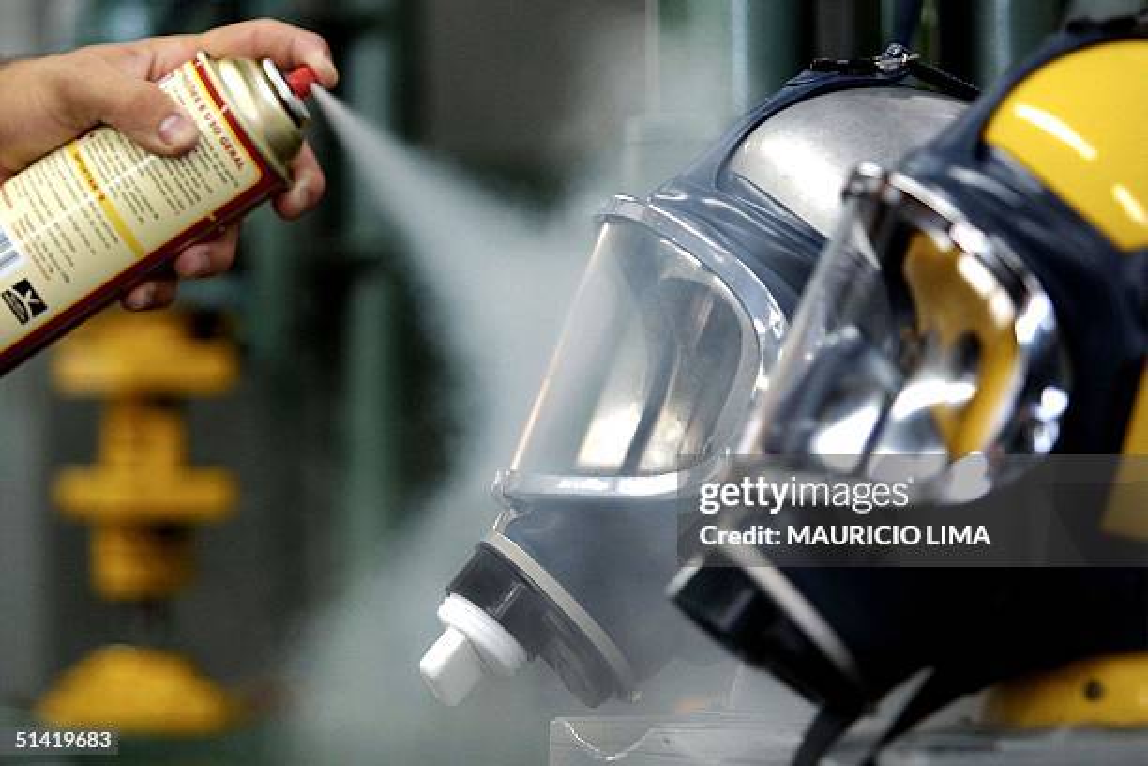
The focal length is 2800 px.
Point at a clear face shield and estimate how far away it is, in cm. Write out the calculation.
Location: (916, 353)
Edges: (916, 496), (927, 192)
Apparent span = √((927 - 916)² + (496 - 192)²) = 304 px
Physical span ≈ 11.2 cm
Distance = focal length × physical span / apparent span = 2800 × 11.2 / 304 = 103.2 cm
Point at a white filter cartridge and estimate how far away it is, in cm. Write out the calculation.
Location: (468, 650)
Edges: (432, 691), (494, 618)
Apparent span = √((494 - 432)² + (691 - 618)²) = 96 px
Physical span ≈ 4.2 cm
Distance = focal length × physical span / apparent span = 2800 × 4.2 / 96 = 122.5 cm
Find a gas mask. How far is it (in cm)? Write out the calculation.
Location: (663, 387)
Edges: (449, 703), (899, 49)
Apparent span = √((899 - 449)² + (703 - 49)²) = 794 px
Physical span ≈ 34.4 cm
Distance = focal length × physical span / apparent span = 2800 × 34.4 / 794 = 121.3 cm
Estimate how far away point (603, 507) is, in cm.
120.2
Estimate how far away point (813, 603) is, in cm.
102.2
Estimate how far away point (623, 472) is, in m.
1.215
